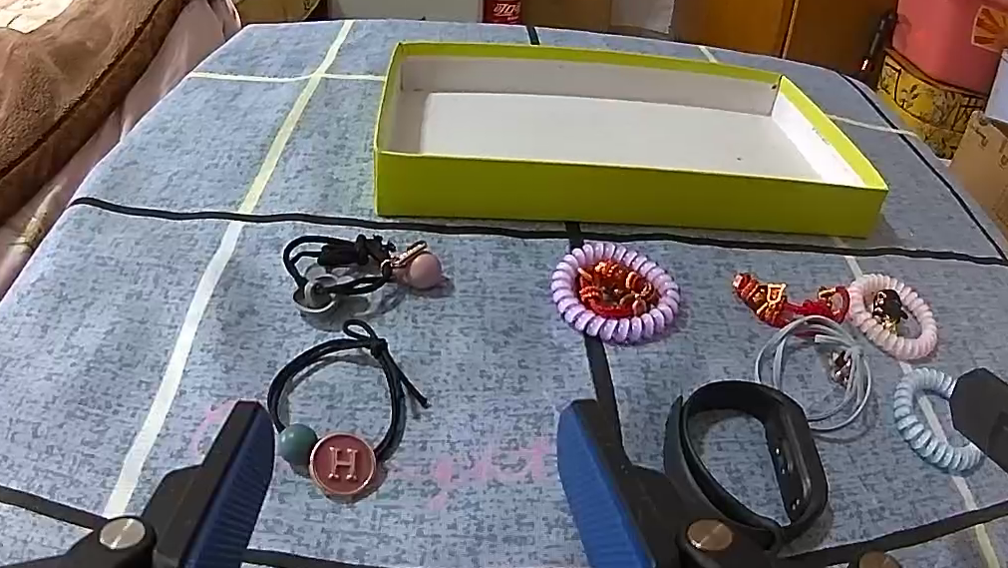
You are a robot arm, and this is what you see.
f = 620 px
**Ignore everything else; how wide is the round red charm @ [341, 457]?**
2.0 cm

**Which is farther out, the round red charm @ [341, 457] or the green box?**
the green box

